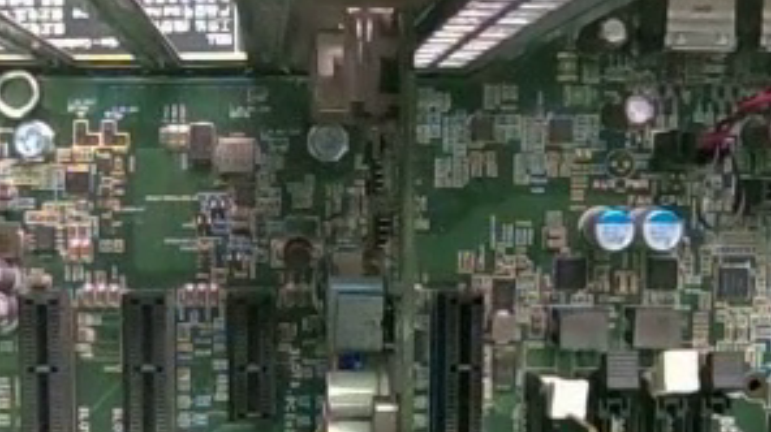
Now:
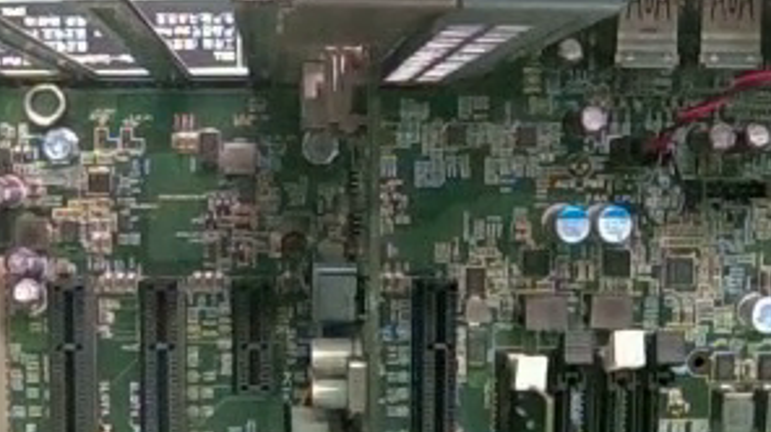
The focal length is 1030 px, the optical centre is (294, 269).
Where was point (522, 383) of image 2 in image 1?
[559, 411]
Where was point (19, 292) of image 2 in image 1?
out of view
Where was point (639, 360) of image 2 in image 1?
[691, 384]
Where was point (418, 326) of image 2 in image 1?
[439, 345]
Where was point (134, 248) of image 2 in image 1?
[117, 257]
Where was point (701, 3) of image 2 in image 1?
out of view
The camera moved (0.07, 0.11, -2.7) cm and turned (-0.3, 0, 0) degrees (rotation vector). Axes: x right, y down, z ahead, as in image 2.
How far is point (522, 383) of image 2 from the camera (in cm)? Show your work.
Same point in image 1: (559, 411)
Lens distortion: small
Without the rotation = (559, 411) rotated by (0.3, 0, 0) degrees = (559, 406)
Shift in x = 559 − 522 = 37 px
Pixels from centre = 559 − 294 = 265 px
Depth = (focal length × move right − pixels from centre × move ahead) / shift = (1030 × 0.07 − 265 × (-2.7)) / 37 = (72.1 − (-715.5)) / 37 = 787.6 / 37 = 21.3 cm
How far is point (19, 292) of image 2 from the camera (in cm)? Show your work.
Same point in image 1: out of view, so can't triangulate
Depth by eye ≈ 22.2 cm
